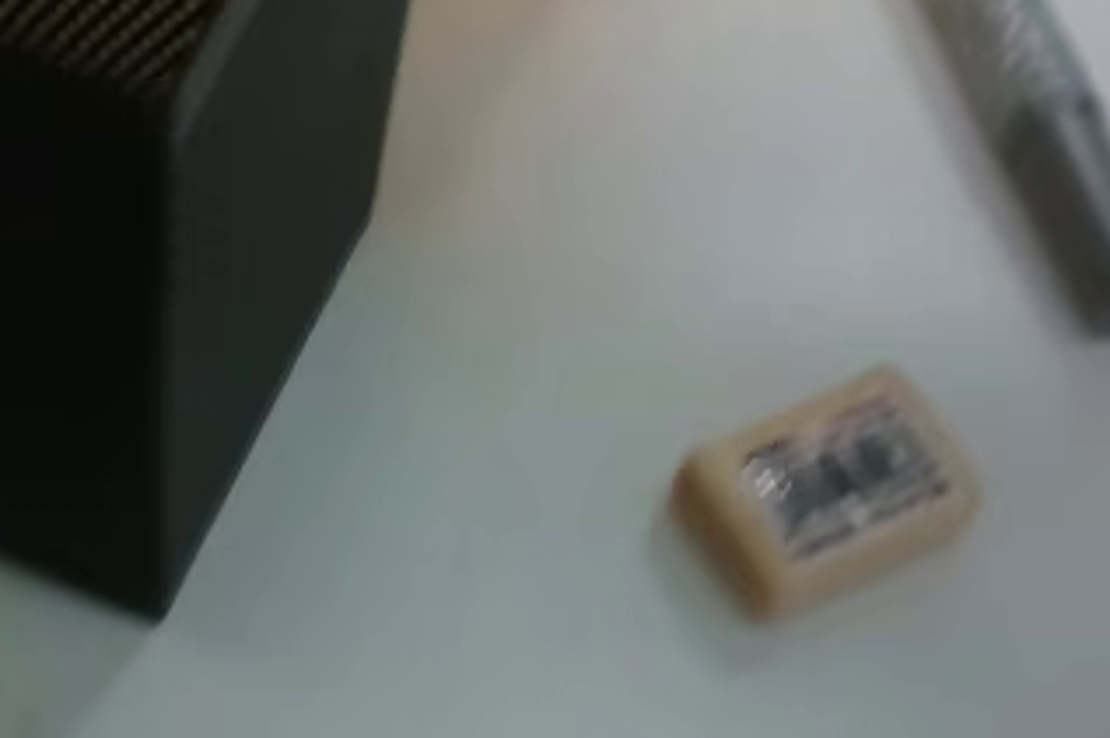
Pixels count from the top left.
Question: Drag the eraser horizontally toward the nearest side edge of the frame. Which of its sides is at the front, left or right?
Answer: Right.

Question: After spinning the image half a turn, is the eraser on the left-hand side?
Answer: Yes.

